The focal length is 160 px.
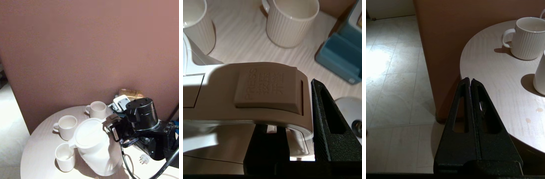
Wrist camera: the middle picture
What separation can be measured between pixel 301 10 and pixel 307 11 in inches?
0.59

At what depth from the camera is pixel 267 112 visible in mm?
66

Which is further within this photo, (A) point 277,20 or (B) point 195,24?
(A) point 277,20

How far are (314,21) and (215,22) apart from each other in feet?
0.81

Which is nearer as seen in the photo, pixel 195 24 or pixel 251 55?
pixel 195 24

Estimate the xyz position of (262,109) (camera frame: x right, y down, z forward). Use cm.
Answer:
(-0.4, 0.8, 6.6)

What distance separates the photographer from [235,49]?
1.162 ft

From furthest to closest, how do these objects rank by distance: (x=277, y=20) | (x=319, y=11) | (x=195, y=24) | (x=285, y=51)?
(x=319, y=11) → (x=285, y=51) → (x=277, y=20) → (x=195, y=24)

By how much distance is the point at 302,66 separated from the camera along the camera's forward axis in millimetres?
365

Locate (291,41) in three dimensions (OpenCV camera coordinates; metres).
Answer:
(0.042, -0.104, 0.348)

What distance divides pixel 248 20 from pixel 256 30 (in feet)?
0.11

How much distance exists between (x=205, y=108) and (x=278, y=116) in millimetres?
31

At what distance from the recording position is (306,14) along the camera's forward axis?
32.5cm

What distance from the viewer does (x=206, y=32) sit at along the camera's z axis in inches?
11.41

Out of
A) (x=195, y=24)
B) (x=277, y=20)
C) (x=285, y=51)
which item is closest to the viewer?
(x=195, y=24)

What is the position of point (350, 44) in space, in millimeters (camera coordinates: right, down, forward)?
(173, -100, 343)

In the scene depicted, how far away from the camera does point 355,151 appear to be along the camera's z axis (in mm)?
67

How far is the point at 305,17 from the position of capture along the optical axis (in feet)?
1.08

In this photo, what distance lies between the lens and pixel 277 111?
6.7 centimetres

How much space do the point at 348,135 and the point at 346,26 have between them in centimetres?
30.7

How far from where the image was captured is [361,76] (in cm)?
36.2

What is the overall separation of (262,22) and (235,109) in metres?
0.36

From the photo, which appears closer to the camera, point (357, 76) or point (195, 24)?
point (195, 24)
